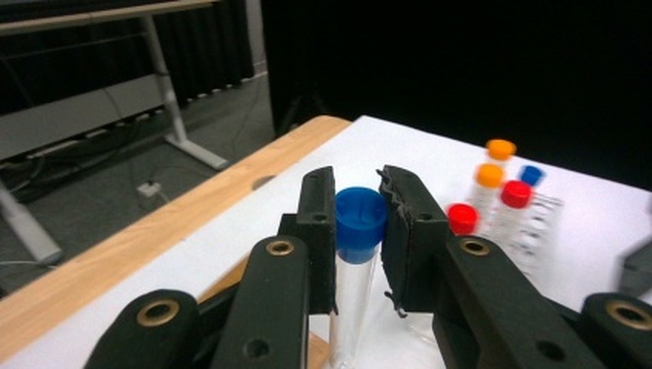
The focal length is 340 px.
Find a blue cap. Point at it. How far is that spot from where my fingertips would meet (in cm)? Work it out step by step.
Where the fingertips would meet: pixel (354, 207), depth: about 11.4 cm
Blue cap: pixel (360, 208), depth: about 9.9 cm
Forward = object depth - fingertip depth = 9.9 - 11.4 = -1.5 cm
Right of the fingertips: about 0.1 cm
Down from the fingertips: about -0.1 cm
Distance = sqrt(forward^2 + right^2 + down^2) = sqrt((-1.5)^2 + 0.1^2 + (-0.1)^2) = 1.5 cm
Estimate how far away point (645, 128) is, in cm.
72.2
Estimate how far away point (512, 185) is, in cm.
23.6
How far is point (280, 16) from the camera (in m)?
1.311
